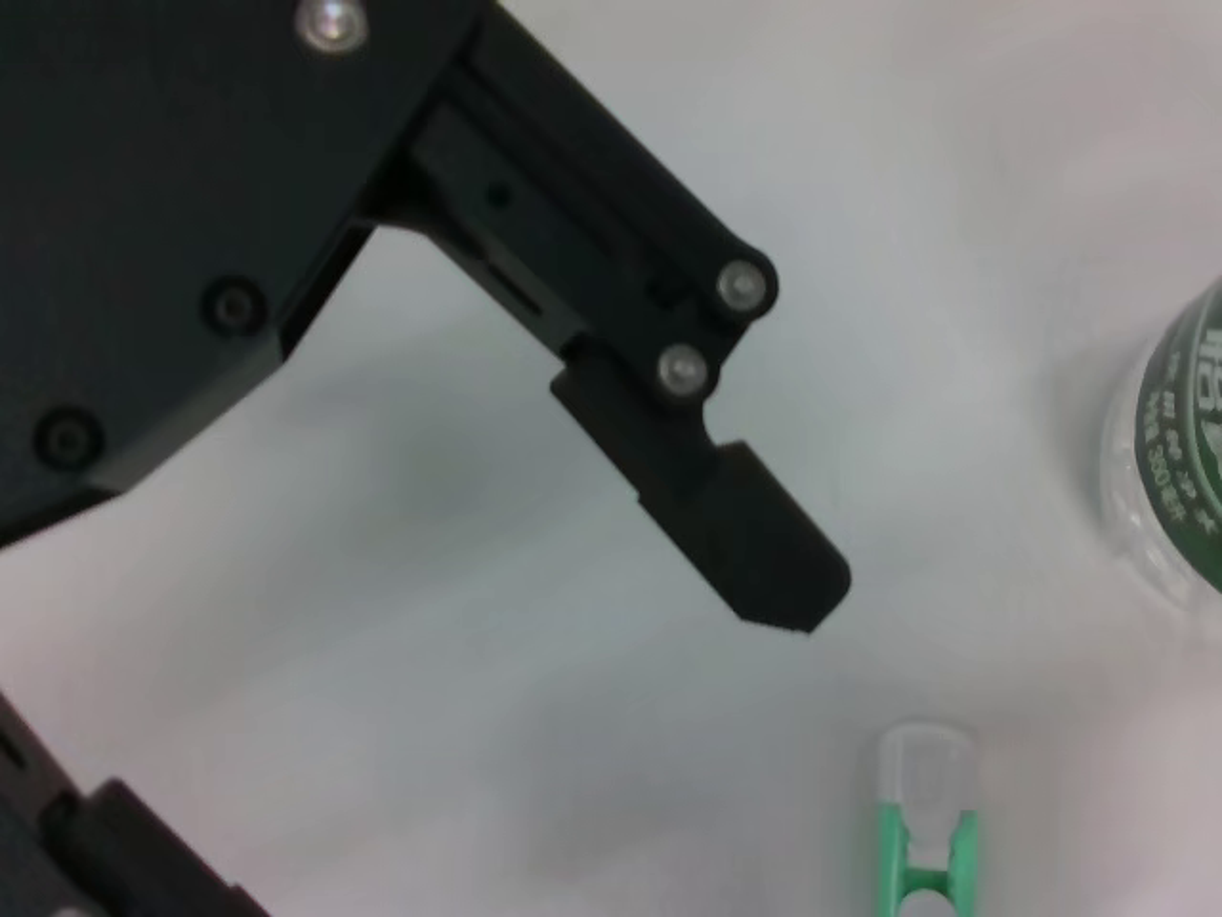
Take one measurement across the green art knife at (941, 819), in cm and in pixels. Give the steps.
Physical size ≈ 1.5 cm
Opposite edges: (879, 819), (978, 819)
Apparent size = 978 − 879 = 99 px
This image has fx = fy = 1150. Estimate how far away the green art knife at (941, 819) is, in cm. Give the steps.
Depth = focal length × physical size / apparent size = 1150 × 1.5 / 99 = 17.4 cm
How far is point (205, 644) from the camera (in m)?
0.21
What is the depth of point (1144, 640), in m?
0.19
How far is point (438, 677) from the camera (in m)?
0.20
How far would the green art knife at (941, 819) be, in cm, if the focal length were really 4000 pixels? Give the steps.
Depth = focal length × physical size / apparent size = 4000 × 1.5 / 99 = 60.6 cm
